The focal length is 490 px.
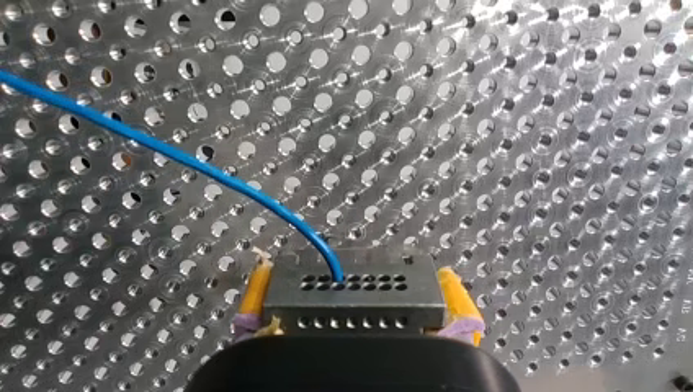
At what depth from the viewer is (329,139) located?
0.796ft

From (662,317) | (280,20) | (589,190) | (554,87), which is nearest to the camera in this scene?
(280,20)

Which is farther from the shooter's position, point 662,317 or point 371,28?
point 662,317

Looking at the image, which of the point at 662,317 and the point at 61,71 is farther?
the point at 662,317

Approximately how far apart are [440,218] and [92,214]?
0.177 meters

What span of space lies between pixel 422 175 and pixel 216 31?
0.388ft

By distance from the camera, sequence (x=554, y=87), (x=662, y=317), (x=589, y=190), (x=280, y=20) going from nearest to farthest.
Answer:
(x=280, y=20), (x=554, y=87), (x=589, y=190), (x=662, y=317)

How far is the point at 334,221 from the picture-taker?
25.5cm

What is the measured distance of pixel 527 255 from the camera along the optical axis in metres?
0.272

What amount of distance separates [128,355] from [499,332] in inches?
8.33

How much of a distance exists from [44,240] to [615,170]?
29.7 centimetres

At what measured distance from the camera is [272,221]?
255mm

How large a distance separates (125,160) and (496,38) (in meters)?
0.187

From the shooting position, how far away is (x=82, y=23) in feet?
0.706

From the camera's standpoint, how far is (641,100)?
0.248 meters

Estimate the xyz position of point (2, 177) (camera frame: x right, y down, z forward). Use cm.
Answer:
(-16.6, -1.6, 23.6)

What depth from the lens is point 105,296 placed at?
0.264 meters

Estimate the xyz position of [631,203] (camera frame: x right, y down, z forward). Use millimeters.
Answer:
(153, -4, 267)

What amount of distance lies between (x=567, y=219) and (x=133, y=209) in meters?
0.227

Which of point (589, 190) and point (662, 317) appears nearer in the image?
point (589, 190)

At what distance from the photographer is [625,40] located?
23.6 cm

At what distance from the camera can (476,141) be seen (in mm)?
247

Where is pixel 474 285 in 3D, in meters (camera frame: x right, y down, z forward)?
(0.070, 0.042, 0.275)
